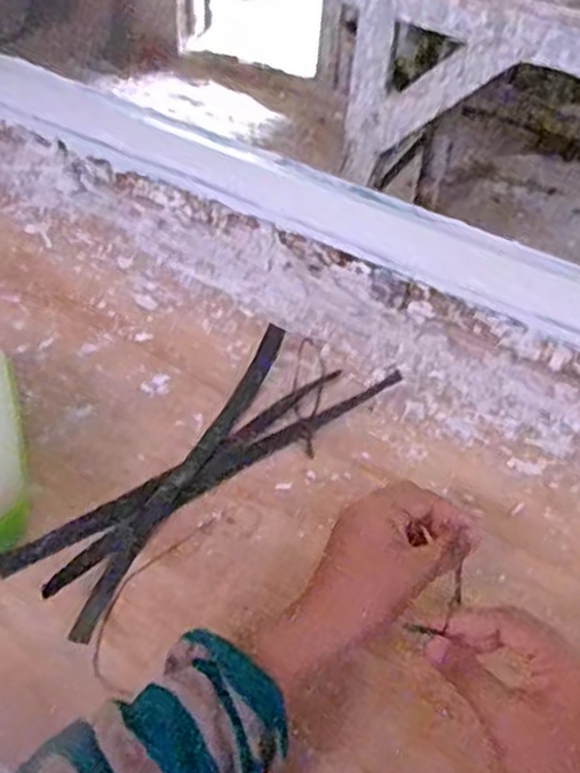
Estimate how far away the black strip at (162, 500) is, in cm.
58.1
